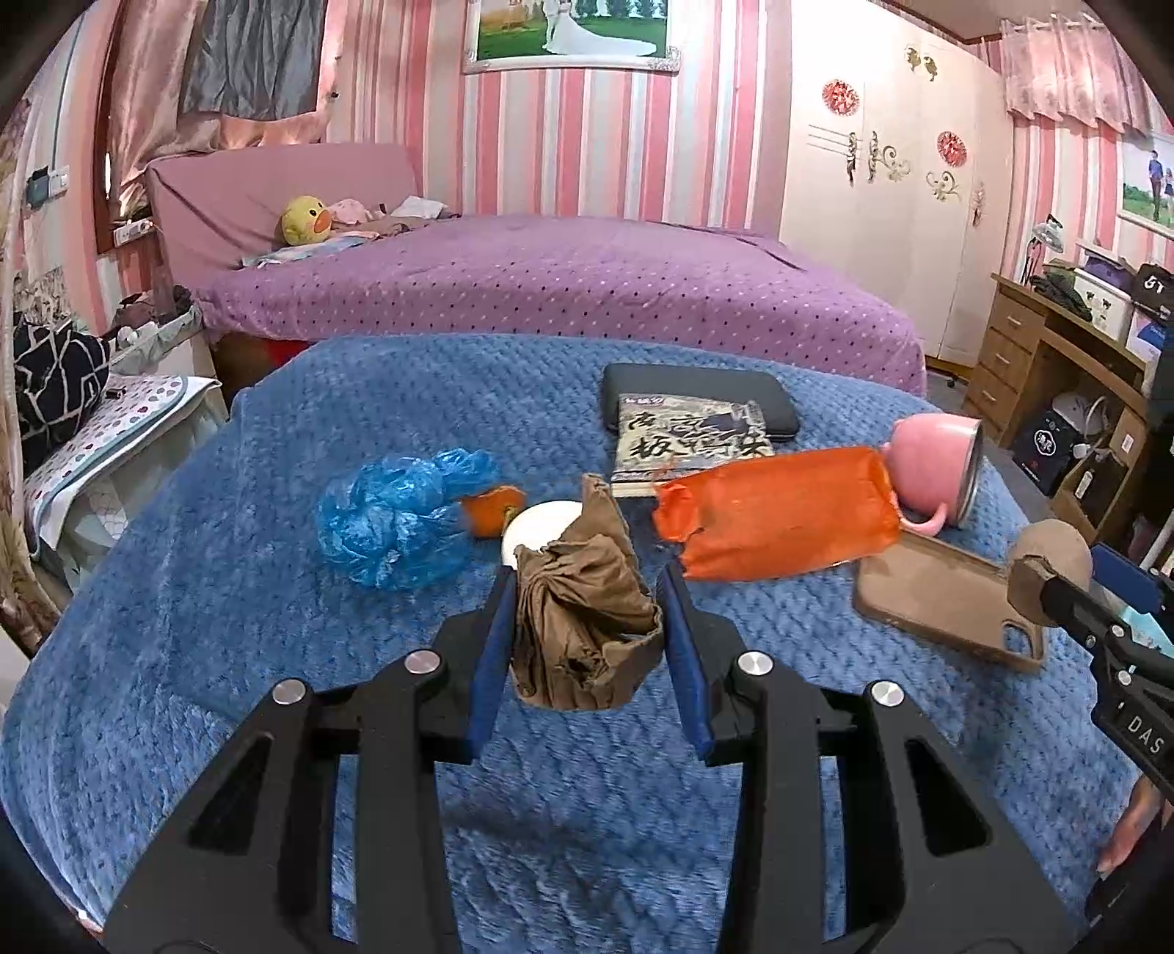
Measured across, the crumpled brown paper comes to 3.1 centimeters.
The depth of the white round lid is 22.4 centimeters.
